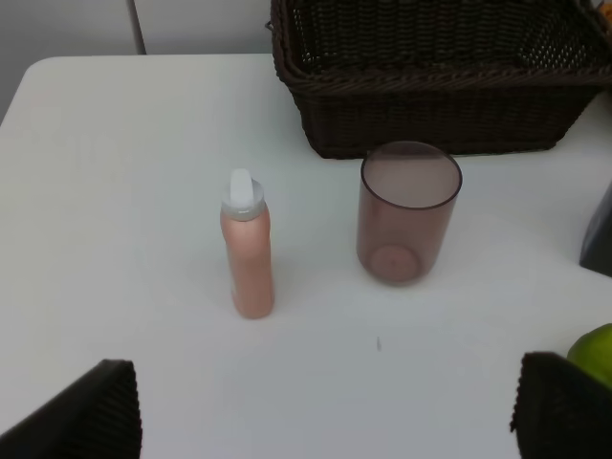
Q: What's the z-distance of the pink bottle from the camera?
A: Roughly 38.1 cm
